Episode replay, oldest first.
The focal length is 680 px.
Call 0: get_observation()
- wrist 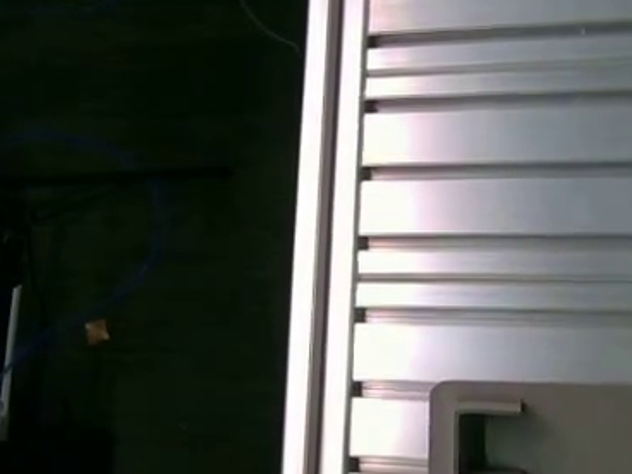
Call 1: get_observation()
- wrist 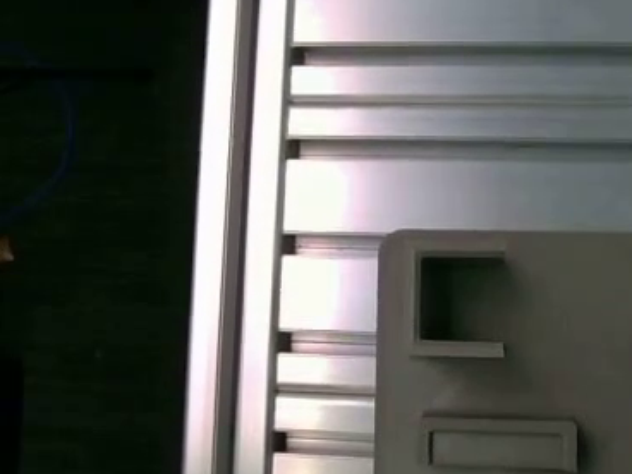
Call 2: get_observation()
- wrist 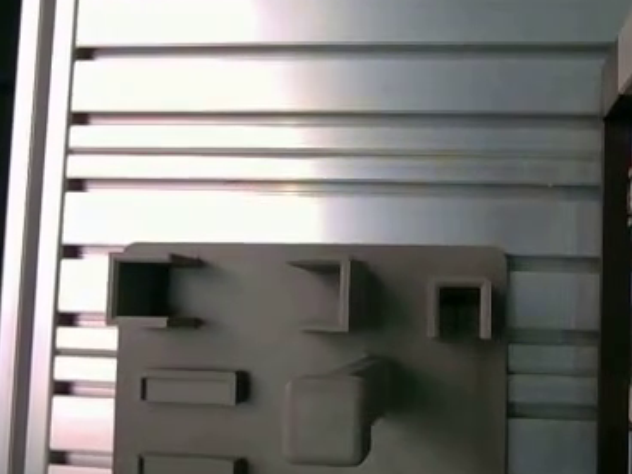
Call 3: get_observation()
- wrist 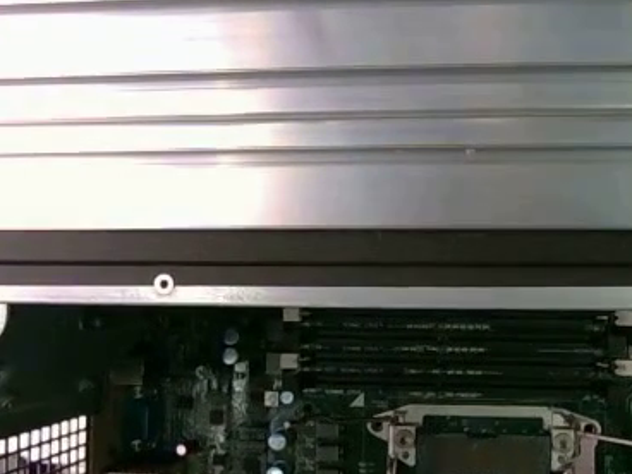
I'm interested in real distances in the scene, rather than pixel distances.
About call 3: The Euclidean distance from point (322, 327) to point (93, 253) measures 15 cm.
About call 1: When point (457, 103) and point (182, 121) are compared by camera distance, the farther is point (182, 121).
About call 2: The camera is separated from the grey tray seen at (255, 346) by 38 cm.
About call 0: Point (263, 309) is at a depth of 123 cm.
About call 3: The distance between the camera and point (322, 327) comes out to 30 cm.
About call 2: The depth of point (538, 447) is 35 cm.
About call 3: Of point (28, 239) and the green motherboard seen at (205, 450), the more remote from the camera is the green motherboard seen at (205, 450).
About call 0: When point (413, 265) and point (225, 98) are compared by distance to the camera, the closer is point (413, 265).
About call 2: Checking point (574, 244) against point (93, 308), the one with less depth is point (574, 244).
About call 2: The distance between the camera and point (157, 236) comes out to 41 cm.
